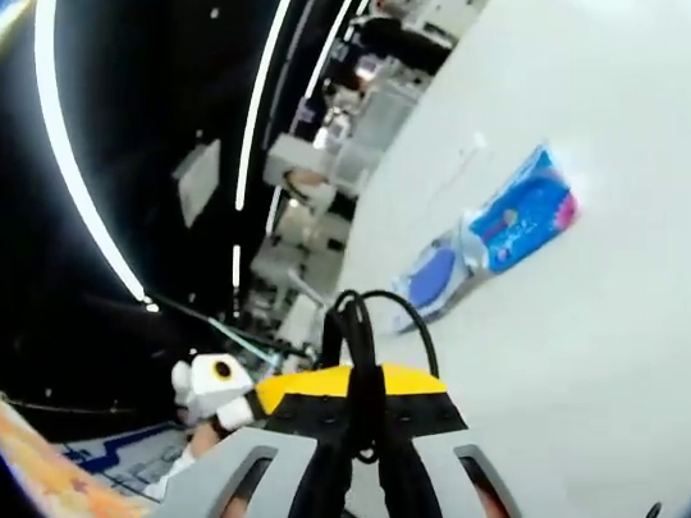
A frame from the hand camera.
- distance camera to pixel (x=412, y=70): 2.32 meters
- pixel (x=489, y=383) depth (from camera): 0.22 meters
- pixel (x=284, y=88) distance to camera: 4.32 meters
